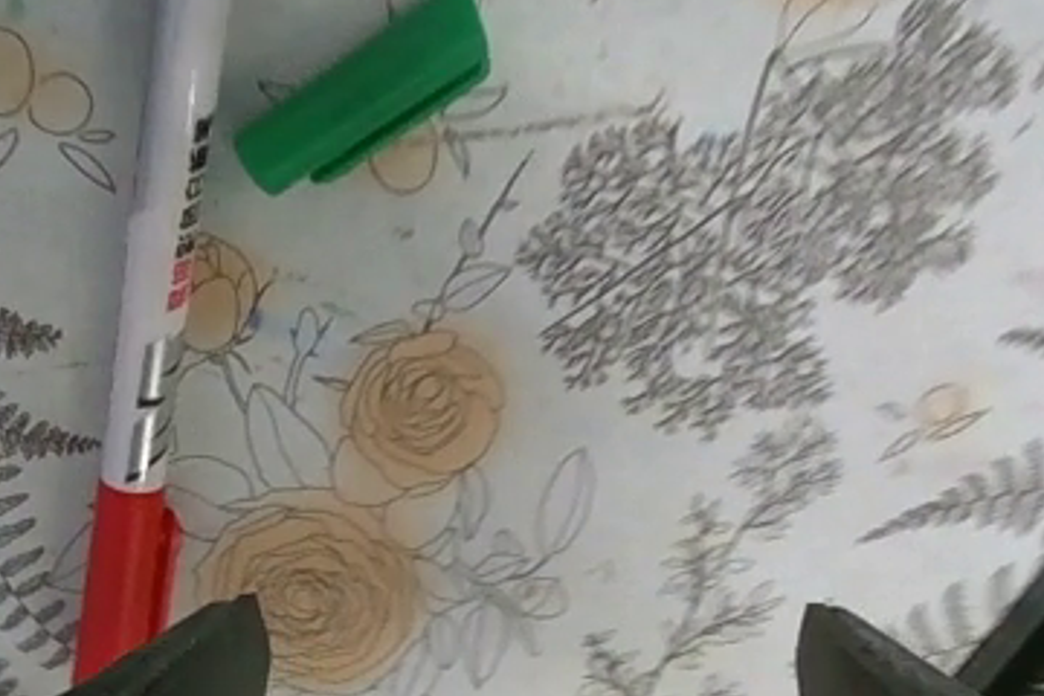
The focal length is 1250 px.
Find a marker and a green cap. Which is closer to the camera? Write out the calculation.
Marker: at (134, 549), depth ≈ 20.7 cm
Green cap: at (372, 100), depth ≈ 18.3 cm
Depths: 18.3 < 20.7
Closer: green cap
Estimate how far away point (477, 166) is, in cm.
19.6
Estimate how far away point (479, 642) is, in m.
0.229
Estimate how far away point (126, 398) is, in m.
0.196
